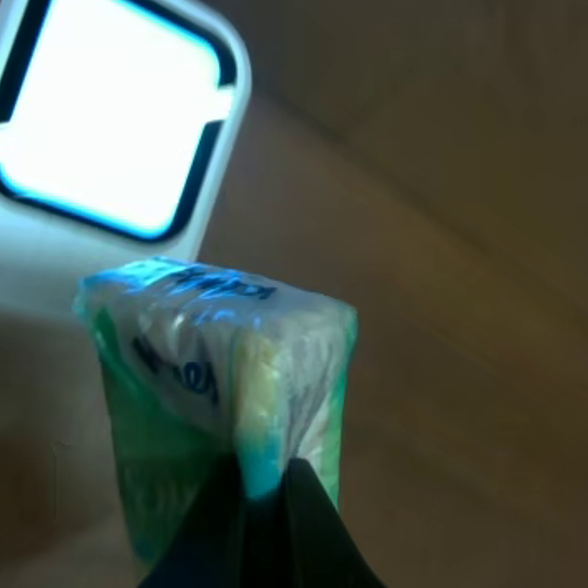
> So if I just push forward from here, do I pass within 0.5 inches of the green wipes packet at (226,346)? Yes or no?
no
